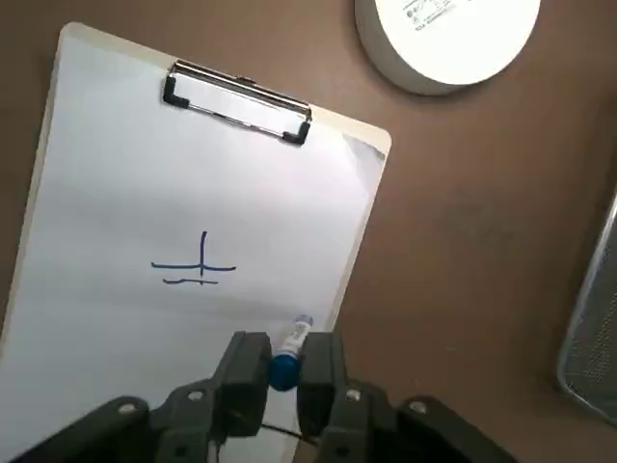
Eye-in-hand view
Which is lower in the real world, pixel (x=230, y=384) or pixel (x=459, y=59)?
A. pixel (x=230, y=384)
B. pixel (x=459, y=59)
B
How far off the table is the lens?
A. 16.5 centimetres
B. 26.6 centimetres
B
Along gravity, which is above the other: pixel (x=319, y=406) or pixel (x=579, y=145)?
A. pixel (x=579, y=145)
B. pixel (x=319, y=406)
B
